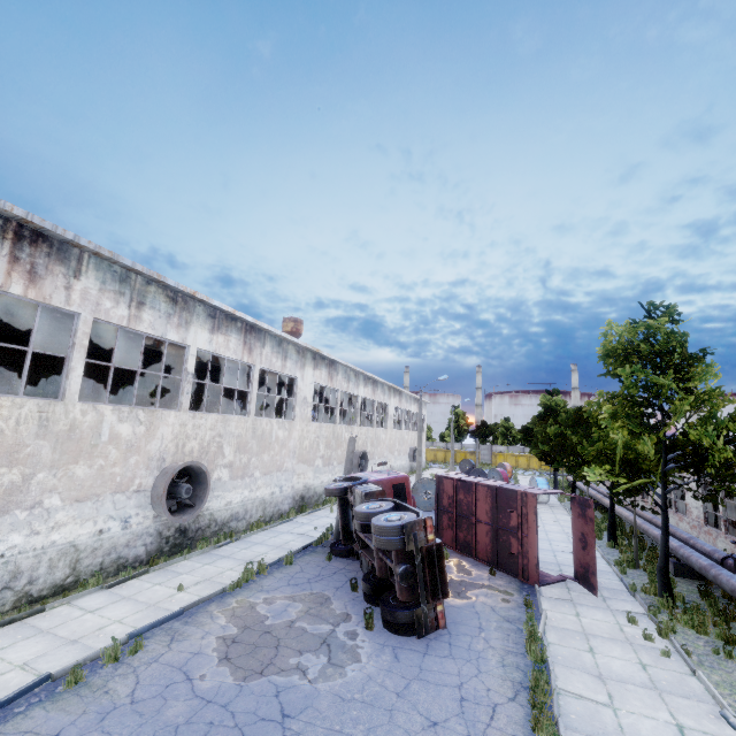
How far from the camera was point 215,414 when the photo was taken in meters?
16.0

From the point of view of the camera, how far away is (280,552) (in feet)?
48.8

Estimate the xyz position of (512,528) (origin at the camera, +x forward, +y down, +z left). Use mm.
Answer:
(13742, 5991, -5390)

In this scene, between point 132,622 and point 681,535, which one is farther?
point 681,535

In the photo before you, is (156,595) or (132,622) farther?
(156,595)

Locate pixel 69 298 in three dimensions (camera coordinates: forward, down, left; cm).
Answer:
(1072, -203, 869)

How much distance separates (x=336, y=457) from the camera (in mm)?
26984

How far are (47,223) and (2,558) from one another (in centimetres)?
868

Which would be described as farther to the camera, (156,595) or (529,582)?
(529,582)

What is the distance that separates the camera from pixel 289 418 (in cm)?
2694

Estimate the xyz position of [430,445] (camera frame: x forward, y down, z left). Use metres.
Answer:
(76.00, 16.03, -12.94)

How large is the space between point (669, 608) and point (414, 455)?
36.2m

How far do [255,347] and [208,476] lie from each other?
6.65 meters

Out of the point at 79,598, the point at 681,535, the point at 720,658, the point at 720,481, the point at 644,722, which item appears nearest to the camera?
the point at 644,722

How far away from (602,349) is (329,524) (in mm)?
15341

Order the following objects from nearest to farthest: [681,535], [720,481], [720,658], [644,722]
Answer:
1. [644,722]
2. [720,658]
3. [720,481]
4. [681,535]

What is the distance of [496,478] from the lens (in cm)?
3625

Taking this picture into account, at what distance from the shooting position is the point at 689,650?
29.3 feet

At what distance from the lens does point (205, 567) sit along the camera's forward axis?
12930 millimetres

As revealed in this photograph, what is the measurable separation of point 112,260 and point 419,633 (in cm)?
1391

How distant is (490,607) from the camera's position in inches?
433

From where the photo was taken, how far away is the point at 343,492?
14977 millimetres

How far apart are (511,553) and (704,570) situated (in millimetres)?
6029
